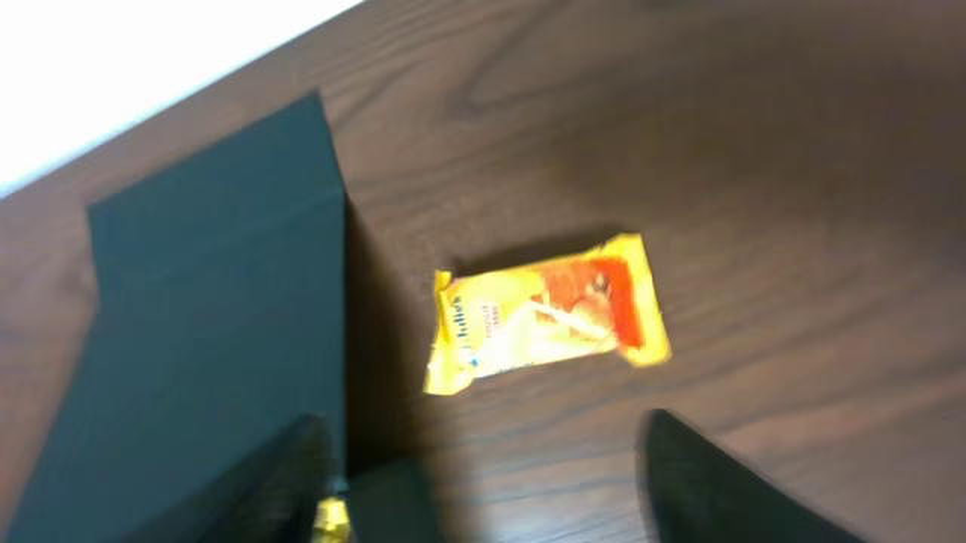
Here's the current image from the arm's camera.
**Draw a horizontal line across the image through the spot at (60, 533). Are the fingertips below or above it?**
above

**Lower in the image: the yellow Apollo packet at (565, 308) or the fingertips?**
the fingertips

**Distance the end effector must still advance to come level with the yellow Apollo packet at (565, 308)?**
around 138 mm

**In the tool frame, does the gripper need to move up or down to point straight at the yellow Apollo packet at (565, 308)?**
down

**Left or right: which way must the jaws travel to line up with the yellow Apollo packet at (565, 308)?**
right

